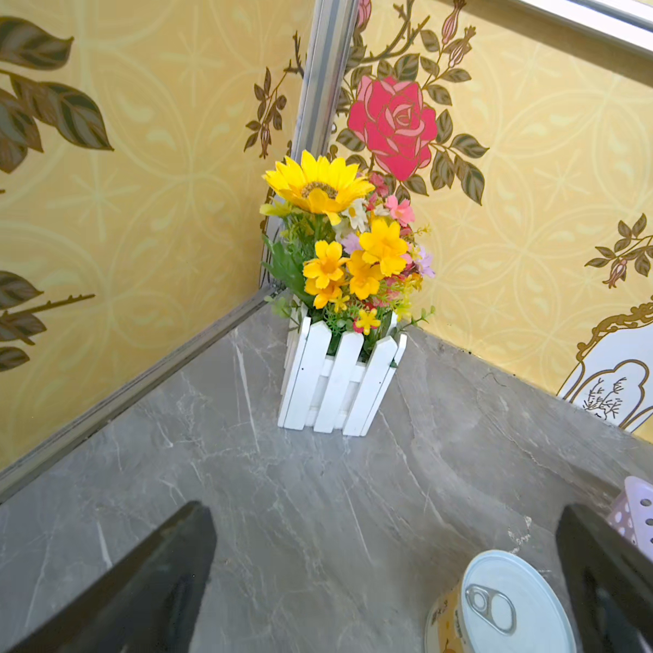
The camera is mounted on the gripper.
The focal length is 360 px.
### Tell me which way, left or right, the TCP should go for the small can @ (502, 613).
right

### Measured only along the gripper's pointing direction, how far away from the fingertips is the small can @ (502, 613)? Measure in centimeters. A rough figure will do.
6

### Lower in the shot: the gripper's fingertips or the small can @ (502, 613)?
the small can @ (502, 613)

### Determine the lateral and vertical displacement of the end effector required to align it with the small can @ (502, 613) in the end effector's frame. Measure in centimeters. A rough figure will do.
8 to the right, 17 down

